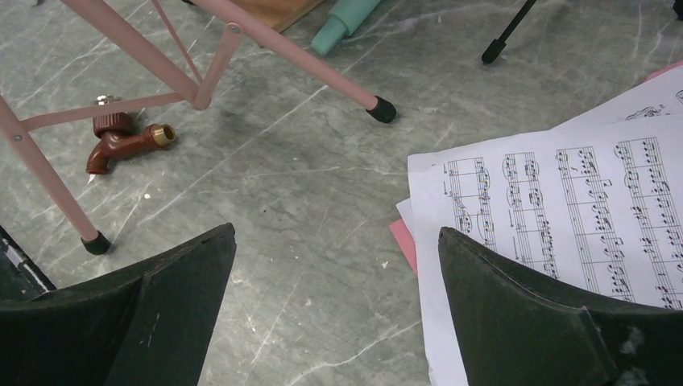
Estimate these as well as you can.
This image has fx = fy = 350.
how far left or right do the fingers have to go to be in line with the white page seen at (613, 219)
right: 20.7 cm
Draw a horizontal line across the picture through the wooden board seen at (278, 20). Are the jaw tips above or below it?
below
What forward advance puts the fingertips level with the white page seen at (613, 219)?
7.2 cm
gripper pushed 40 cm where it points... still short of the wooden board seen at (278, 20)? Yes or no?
no
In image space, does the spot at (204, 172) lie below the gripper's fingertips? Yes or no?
no
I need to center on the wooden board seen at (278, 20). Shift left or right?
left
